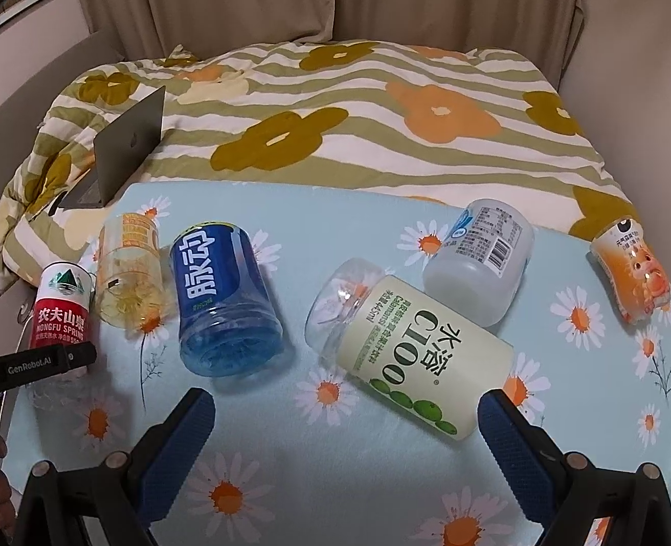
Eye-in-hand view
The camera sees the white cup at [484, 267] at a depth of 6.7 inches.
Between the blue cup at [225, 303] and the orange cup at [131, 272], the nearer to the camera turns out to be the blue cup.
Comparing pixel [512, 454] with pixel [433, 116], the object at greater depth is pixel [433, 116].
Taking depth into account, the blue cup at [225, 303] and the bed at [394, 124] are 23.9 inches apart.
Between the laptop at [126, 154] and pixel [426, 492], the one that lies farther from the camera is the laptop at [126, 154].
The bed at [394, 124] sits 24.8 inches from the camera.
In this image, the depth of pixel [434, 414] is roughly 5.6 inches.
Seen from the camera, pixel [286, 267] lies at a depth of 9.9 inches.
